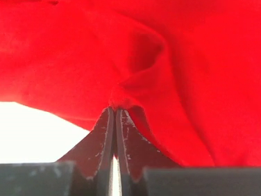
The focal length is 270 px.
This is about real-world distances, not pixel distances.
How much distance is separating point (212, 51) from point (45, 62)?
0.121 meters

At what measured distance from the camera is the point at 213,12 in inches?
6.88

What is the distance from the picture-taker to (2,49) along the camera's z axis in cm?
20.6

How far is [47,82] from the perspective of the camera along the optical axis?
0.205m

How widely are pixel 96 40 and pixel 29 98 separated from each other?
0.074m

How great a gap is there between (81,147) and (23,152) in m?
0.176

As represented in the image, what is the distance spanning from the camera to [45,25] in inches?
7.71

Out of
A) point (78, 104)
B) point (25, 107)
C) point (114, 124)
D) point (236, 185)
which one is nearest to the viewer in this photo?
point (236, 185)

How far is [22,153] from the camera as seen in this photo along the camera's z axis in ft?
0.805

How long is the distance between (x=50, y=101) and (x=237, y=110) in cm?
13.8

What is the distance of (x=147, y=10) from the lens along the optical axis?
18.1 cm

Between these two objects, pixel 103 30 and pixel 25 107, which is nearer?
pixel 103 30

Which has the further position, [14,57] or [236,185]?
[14,57]

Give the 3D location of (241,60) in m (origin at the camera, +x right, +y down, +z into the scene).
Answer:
(0.074, -0.025, 0.181)

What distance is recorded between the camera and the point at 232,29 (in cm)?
17.7

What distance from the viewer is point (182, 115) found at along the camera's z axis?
0.637ft

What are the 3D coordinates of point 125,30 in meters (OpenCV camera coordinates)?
(-0.004, -0.046, 0.182)

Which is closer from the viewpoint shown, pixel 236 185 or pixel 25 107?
pixel 236 185

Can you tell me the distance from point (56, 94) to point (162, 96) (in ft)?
0.265

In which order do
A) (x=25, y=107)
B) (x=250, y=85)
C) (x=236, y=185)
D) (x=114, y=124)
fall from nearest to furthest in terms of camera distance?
(x=236, y=185), (x=114, y=124), (x=250, y=85), (x=25, y=107)

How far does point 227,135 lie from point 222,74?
0.043m

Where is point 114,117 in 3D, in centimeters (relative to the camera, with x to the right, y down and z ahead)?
(-0.7, 0.9, 12.8)

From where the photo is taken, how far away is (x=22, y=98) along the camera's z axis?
0.216 metres
